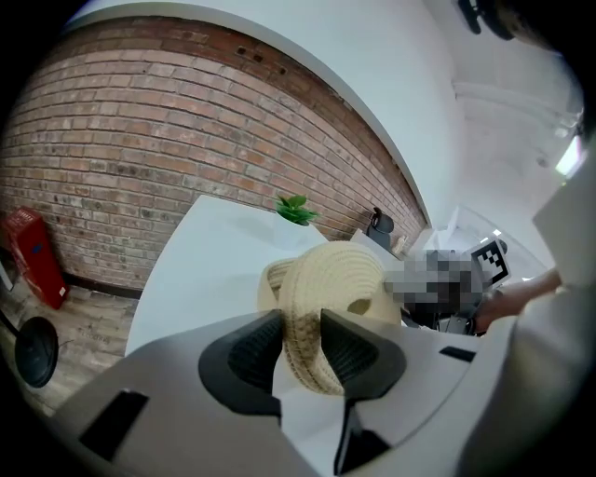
Would you say the box at [273, 280] sits under 30 cm away from the camera?
[a] No
[b] Yes
=> b
The point at [414, 224] — depth?
[a] 176 cm
[b] 102 cm
[c] 59 cm
=> a
Would you say the point at [209, 187] lies more than 100 cm from where the camera is?
[a] No
[b] Yes
=> a
Roughly how far is the box at [273, 280] from the point at [189, 177] in the actual scene?
[a] 14 cm
[b] 58 cm
[c] 36 cm
[d] 23 cm
=> b
Distance between the point at [209, 187] and the point at [413, 215] please
[a] 218 cm
[b] 116 cm
=> a
Can you tell me which is farther away, the point at [189, 177] or the point at [319, 153]?
[a] the point at [319, 153]
[b] the point at [189, 177]
=> a
